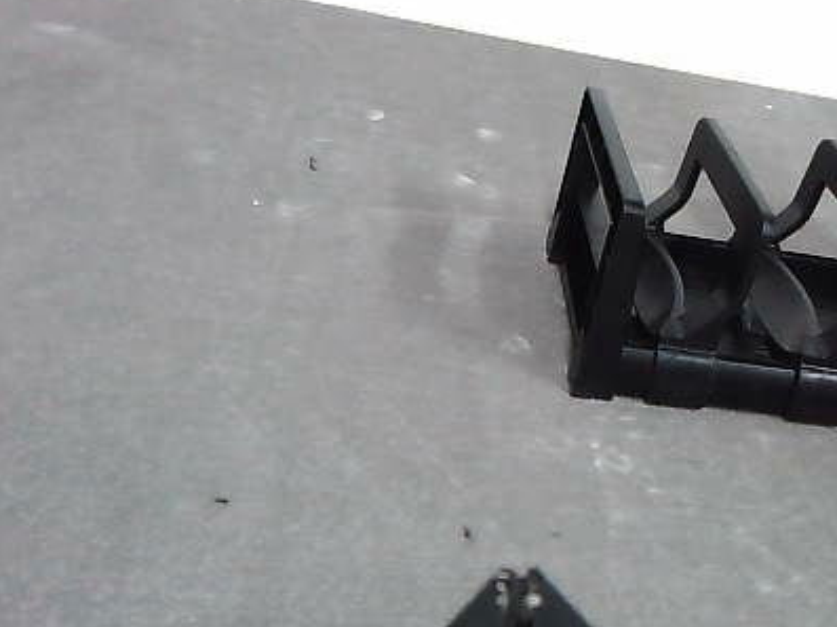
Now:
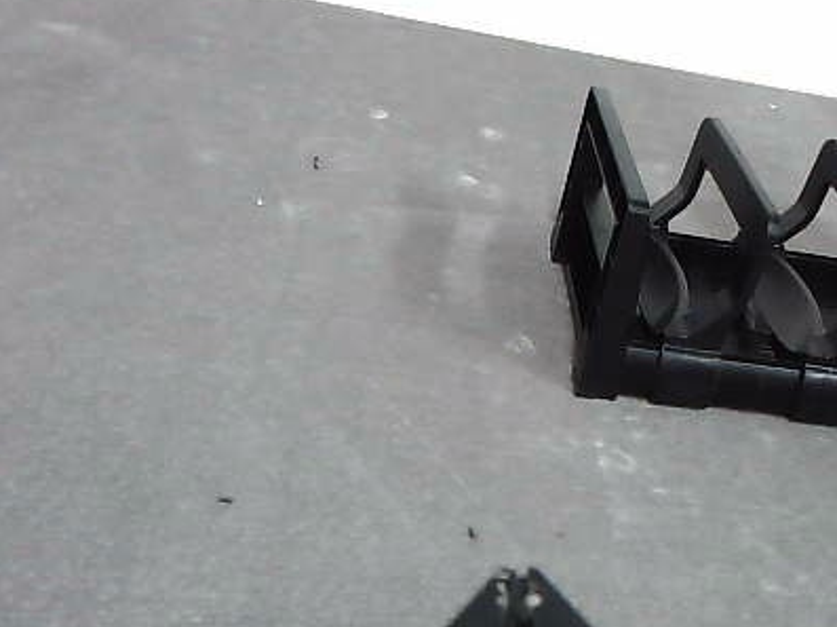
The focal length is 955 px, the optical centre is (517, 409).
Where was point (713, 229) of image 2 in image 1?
[708, 229]
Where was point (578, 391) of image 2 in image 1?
[574, 391]
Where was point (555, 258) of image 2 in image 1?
[551, 258]
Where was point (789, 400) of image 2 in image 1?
[785, 400]
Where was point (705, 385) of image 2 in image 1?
[701, 385]
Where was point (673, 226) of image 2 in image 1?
[668, 227]
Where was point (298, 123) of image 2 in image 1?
[295, 124]
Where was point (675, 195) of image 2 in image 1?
[671, 195]
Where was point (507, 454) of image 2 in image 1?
[503, 455]
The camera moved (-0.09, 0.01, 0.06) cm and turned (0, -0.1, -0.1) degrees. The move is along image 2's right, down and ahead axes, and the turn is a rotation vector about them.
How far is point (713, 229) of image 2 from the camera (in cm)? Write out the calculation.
Match in image 1: (708, 229)
Lens distortion: small
Without the rotation = (708, 229) rotated by (0, 0.1, 0.1) degrees = (710, 229)
Disparity in x = 710 - 713 = -3 px, too small to triangulate
Depth by eye ≈ 51.1 cm
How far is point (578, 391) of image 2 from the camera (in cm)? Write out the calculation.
Match in image 1: (574, 391)
Lens distortion: small
Without the rotation = (574, 391) rotated by (0, 0.1, 0.1) degrees = (576, 391)
Disparity in x = 576 - 578 = -2 px, too small to triangulate
Depth by eye ≈ 35.8 cm
